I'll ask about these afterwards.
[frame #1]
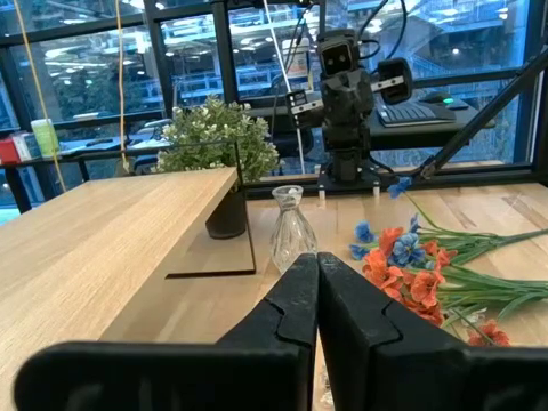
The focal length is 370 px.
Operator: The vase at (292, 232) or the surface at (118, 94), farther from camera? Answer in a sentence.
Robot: Comparing how far the vase at (292, 232) and the surface at (118, 94) are from the camera, the farther is the surface at (118, 94).
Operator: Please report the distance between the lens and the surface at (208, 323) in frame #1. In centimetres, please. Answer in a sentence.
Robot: The surface at (208, 323) in frame #1 sits 41.0 centimeters from the camera.
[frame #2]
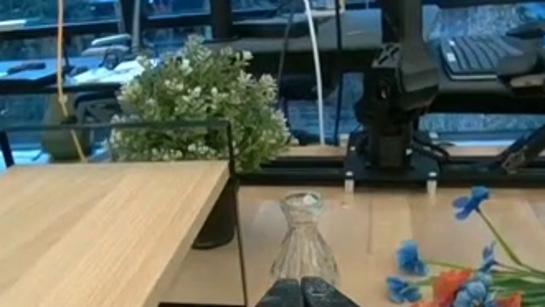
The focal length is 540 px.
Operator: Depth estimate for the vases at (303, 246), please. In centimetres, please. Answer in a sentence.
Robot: Seen from the camera, the vases at (303, 246) lies at a depth of 44.5 centimeters.
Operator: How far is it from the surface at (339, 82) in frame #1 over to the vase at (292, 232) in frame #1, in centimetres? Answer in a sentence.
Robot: The vase at (292, 232) in frame #1 lies at a distance from the surface at (339, 82) in frame #1 of about 23.7 centimeters.
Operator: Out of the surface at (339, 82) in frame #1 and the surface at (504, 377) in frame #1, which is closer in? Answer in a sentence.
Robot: Out of the surface at (339, 82) in frame #1 and the surface at (504, 377) in frame #1, closest to the camera is the surface at (504, 377) in frame #1.
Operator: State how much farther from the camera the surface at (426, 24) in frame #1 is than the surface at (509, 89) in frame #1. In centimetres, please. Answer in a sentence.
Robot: Compared with the surface at (509, 89) in frame #1, the surface at (426, 24) in frame #1 is farther from the lens by 190.6 centimeters.
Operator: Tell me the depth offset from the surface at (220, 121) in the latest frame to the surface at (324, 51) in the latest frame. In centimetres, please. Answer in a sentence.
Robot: Along the optical axis, the surface at (324, 51) in the latest frame is offset behind the surface at (220, 121) in the latest frame by 59.6 centimeters.
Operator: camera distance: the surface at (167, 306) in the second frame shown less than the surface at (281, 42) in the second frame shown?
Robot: Yes
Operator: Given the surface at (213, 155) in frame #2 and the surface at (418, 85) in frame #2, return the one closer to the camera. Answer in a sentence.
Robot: Of the surface at (213, 155) in frame #2 and the surface at (418, 85) in frame #2, nearest the camera position is the surface at (213, 155) in frame #2.
